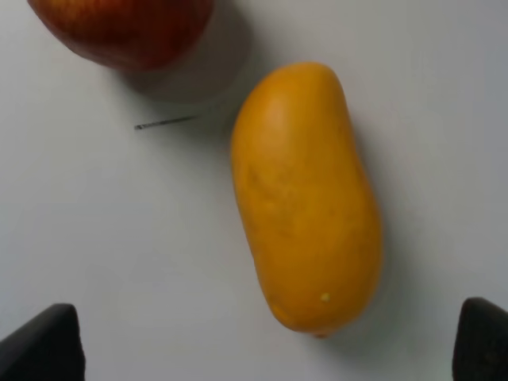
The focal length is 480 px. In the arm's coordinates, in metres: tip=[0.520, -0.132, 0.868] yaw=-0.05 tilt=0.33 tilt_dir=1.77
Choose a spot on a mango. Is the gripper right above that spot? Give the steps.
Mango: at (305, 199)
Going straight down, the gripper lands at: (271, 244)
Offset right in the picture ≈ 0.014 m
Offset up in the picture ≈ 0.021 m
Picture right, in the arm's axes = (cos(yaw), sin(yaw)) = (cos(-0.05), sin(-0.05)) = (0.999, -0.050)
Picture up, in the arm's axes = (-sin(yaw), cos(yaw)) = (0.050, 0.999)
Move = offset right × picture right + offset up × picture up = 0.014 × (0.999, -0.050) + 0.021 × (0.050, 0.999) = (0.015, 0.020) m
Target = tip + move = (0.520, -0.132) + (0.015, 0.020) = (0.535, -0.112) m
Length of the move = √(0.015² + 0.020²) = 0.025 m
Lined up (within 0.02 m)? 0.025 ≥ 0.02, so no
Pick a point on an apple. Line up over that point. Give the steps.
Apple: at (123, 30)
Going straight down, the gripper lands at: (271, 244)
Offset right in the picture ≈ -0.059 m
Offset up in the picture ≈ 0.087 m
Picture right, in the arm's axes = (cos(yaw), sin(yaw)) = (cos(-0.05), sin(-0.05)) = (0.999, -0.050)
Picture up, in the arm's axes = (-sin(yaw), cos(yaw)) = (0.050, 0.999)
Move = offset right × picture right + offset up × picture up = -0.059 × (0.999, -0.050) + 0.087 × (0.050, 0.999) = (-0.055, 0.090) m
Target = tip + move = (0.520, -0.132) + (-0.055, 0.090) = (0.465, -0.042) m
Length of the move = √((-0.055)² + 0.090²) = 0.105 m
Lined up before moving (within 0.02 m)? 0.105 ≥ 0.02, so no
